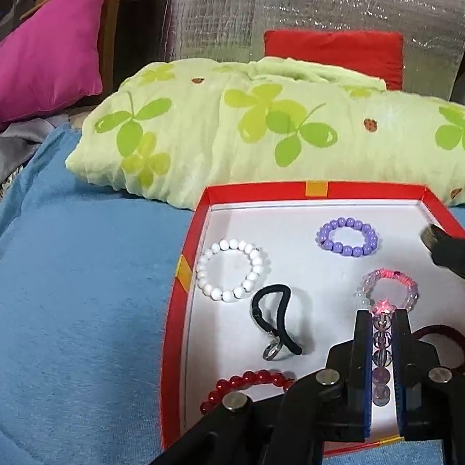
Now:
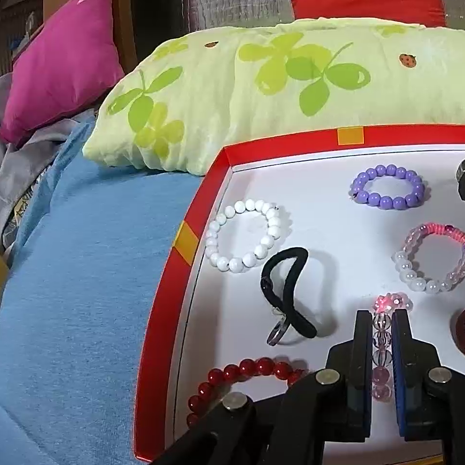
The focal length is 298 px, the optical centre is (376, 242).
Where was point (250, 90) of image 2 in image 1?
[233, 135]
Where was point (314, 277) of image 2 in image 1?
[293, 308]
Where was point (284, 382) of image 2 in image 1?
[280, 388]
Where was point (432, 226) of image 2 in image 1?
[384, 271]
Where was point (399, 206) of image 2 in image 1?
[358, 254]
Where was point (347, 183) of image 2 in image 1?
[314, 231]
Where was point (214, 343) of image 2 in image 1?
[214, 360]
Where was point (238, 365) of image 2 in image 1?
[241, 376]
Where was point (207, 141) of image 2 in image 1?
[190, 177]
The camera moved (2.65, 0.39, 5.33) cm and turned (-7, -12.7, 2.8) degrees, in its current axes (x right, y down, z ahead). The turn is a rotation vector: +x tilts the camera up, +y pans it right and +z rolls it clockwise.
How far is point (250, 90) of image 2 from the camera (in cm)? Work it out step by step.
Same point in image 1: (233, 135)
Lens distortion: too large to triangulate
Depth by eye ≈ 26.0 cm
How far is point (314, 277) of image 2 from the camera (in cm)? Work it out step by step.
Same point in image 1: (293, 308)
Lens distortion: small
Without the rotation = (293, 308) rotated by (7, 12.7, -2.8) degrees = (364, 271)
Parallax in x = 364 - 314 = 50 px
Pixels from centre = 364 - 376 = -12 px
Depth = (focal length × move right - pixels from centre × move ahead) / parallax = (298 × 2.65 - (-12) × 5.33) / 50 = (789.7 - (-63.96)) / 50 = 853.66 / 50 = 17.1 cm
